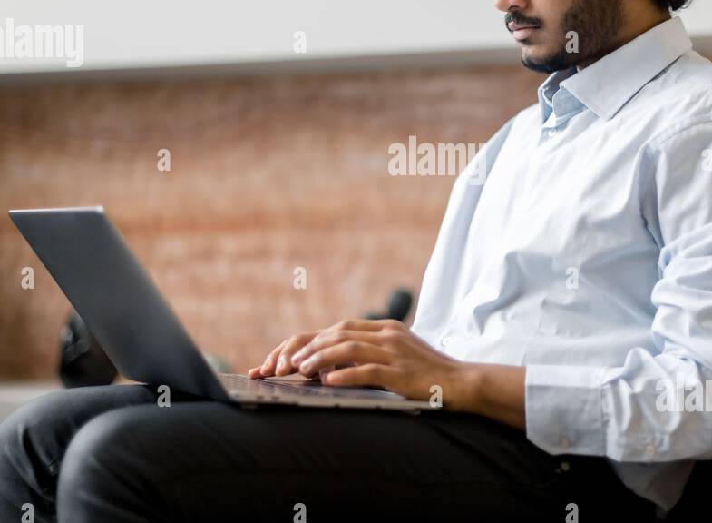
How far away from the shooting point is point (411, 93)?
9.56ft

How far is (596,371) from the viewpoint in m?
1.17

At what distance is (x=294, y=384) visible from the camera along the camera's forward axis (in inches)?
51.0

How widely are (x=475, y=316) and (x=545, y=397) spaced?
220mm

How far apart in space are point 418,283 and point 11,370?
3.93 ft

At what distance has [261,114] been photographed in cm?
307

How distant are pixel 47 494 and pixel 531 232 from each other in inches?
23.0

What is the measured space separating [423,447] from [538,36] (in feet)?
1.83

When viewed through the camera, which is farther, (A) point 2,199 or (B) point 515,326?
(A) point 2,199

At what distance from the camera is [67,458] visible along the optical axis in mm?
1098

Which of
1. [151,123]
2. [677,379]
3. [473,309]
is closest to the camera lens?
[677,379]

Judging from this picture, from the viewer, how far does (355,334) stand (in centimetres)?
121

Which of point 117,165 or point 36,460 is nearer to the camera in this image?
point 36,460

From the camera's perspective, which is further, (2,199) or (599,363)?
(2,199)

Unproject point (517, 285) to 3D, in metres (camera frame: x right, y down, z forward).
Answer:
(0.18, 0.03, 1.33)

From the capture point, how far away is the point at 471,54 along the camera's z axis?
260cm

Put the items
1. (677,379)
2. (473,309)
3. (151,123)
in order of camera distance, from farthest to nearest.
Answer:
(151,123), (473,309), (677,379)

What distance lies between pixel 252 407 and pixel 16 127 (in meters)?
2.43

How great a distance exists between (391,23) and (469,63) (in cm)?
29

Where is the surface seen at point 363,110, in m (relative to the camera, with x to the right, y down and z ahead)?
(0.02, -0.37, 2.97)

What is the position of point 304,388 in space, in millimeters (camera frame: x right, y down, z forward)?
(-52, 129, 1239)

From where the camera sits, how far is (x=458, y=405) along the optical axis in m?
1.18

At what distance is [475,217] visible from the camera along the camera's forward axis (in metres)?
1.55
